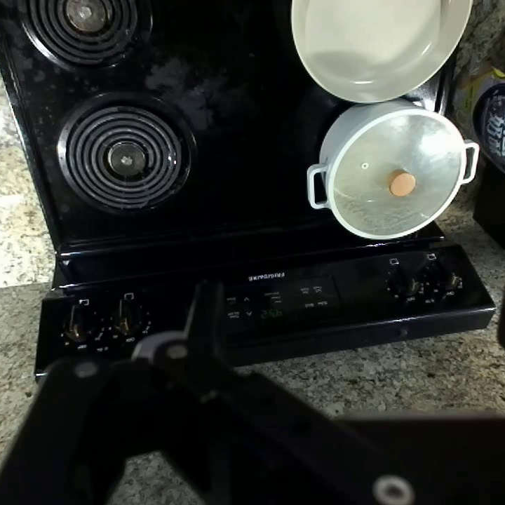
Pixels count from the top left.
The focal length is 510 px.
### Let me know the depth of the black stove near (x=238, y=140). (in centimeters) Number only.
87.8

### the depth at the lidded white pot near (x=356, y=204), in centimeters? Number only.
87.6

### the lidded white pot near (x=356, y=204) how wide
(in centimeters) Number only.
24.3

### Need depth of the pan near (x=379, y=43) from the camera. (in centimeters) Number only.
82.2

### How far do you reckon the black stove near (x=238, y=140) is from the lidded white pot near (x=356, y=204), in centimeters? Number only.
22.9

